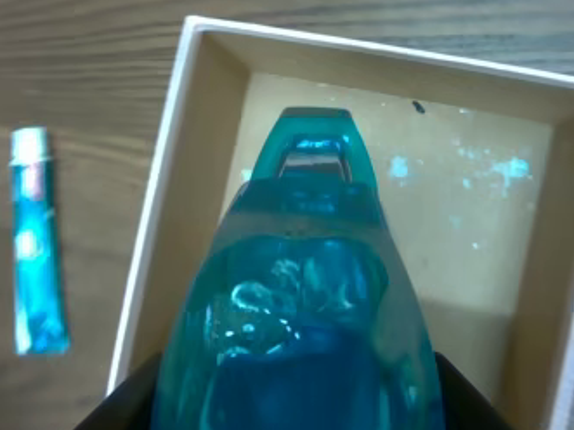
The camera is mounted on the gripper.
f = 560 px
Which of pixel (111, 401) and pixel (120, 75) is at the front, depth-wise?
pixel (111, 401)
I'm trying to figure out if pixel (39, 196) or pixel (557, 319) is closer to the camera. Which?
pixel (557, 319)
What is the direct line distance between pixel (557, 319) and pixel (39, 196), in m?
approx. 0.305m
In this picture, how far from the camera is pixel (240, 82), in m?
approx. 0.329m
How far apart are pixel (240, 82) and pixel (111, 401) in real space, point to point, in m?
approx. 0.273m
what depth is pixel (285, 104) at
In m, please.
approx. 0.342m
Between pixel (313, 14) and pixel (285, 104), what's the distance, in m?
approx. 0.058m
